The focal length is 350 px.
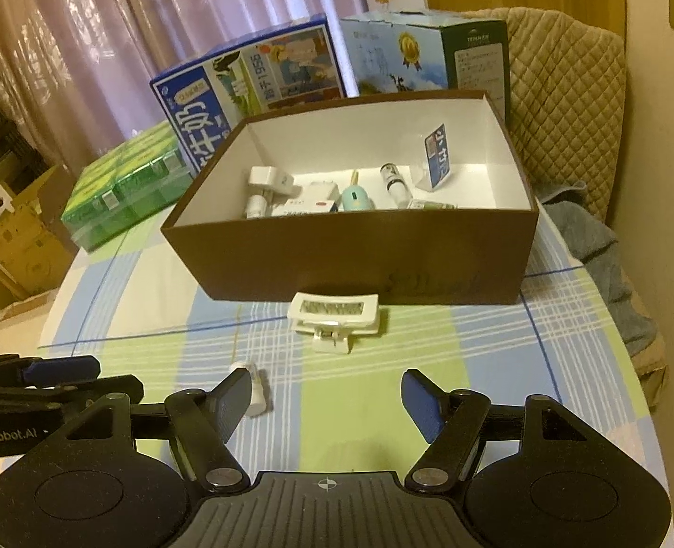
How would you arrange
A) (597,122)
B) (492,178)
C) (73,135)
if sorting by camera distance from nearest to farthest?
(492,178), (597,122), (73,135)

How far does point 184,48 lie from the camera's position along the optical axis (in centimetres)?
107.0

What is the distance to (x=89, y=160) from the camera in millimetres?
1343

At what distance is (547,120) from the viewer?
54.0cm

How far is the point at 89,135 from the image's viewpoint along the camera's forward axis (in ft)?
4.109

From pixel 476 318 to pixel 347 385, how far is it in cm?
12.7

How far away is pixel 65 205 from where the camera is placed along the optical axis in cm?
93.4

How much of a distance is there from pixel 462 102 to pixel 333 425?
0.376 m

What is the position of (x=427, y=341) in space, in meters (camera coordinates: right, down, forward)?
(0.078, 0.057, 0.292)

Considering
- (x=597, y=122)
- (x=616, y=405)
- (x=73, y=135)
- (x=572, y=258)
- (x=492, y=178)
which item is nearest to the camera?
(x=616, y=405)

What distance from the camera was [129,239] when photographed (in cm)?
51.7

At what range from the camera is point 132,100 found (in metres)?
1.180

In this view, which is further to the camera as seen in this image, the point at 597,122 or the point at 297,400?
the point at 597,122

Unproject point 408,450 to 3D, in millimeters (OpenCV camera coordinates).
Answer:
(54, 130, 234)

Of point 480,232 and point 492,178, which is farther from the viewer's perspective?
point 492,178

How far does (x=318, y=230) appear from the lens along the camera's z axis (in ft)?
0.873

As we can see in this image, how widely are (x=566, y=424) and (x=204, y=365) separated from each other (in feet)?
1.066

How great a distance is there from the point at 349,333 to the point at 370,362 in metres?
0.031

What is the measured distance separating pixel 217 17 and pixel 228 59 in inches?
37.54

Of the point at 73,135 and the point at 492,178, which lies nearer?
the point at 492,178

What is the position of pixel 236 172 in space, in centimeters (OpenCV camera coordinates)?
(-12.7, -13.0, 42.5)

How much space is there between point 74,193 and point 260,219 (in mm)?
518

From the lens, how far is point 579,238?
526 mm
